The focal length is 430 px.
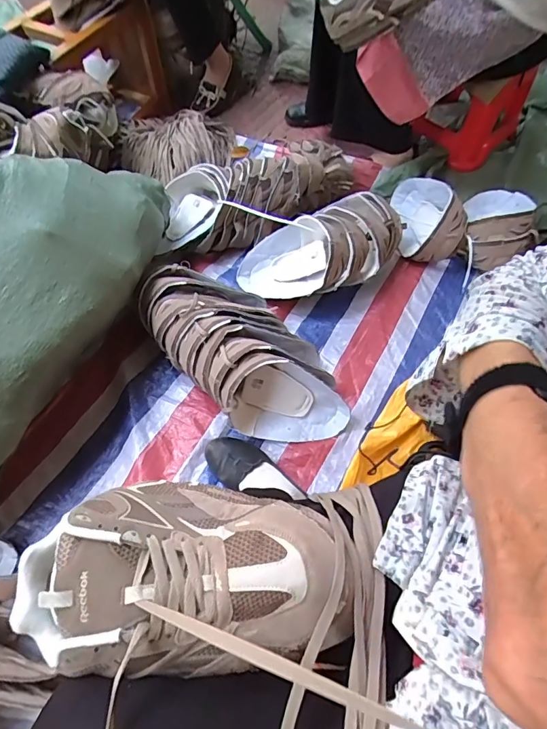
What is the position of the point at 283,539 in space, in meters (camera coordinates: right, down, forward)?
(0.007, 0.134, 0.333)

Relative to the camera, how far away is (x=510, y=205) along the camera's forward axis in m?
1.14

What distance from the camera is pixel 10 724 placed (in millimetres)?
637

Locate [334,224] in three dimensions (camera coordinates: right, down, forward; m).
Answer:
(0.133, -0.310, 0.936)

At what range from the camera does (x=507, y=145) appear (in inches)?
49.97

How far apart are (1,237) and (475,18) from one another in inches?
39.47

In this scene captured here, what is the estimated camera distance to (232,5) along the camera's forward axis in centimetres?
123.3

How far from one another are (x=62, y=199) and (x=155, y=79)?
2.589 feet

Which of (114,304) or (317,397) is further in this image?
(317,397)

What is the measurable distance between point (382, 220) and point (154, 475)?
75.4 cm

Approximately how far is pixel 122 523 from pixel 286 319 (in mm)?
731

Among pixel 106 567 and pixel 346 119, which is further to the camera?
pixel 346 119

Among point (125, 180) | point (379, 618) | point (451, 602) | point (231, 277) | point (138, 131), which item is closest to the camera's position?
point (451, 602)

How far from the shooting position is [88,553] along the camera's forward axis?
0.32m

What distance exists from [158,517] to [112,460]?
20.98 inches

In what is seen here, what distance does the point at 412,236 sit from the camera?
110.8cm

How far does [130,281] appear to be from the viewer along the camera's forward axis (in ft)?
2.56

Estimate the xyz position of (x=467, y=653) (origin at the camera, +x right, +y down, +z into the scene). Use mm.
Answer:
(116, 174, 269)

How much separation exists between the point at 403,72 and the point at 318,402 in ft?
2.43

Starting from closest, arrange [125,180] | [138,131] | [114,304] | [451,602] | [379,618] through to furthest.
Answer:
[451,602] < [379,618] < [114,304] < [125,180] < [138,131]

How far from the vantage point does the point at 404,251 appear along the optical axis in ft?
3.76

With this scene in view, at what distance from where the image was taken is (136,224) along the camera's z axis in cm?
80.8
